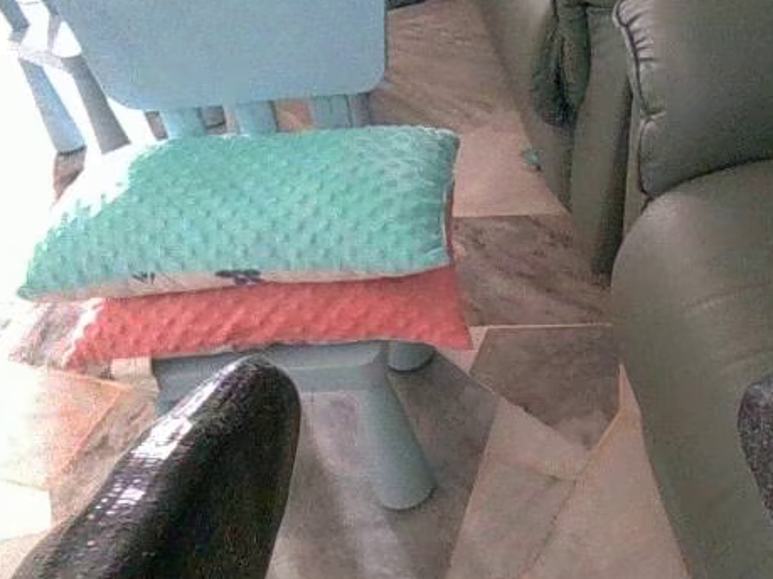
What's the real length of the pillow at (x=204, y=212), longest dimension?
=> 0.43m
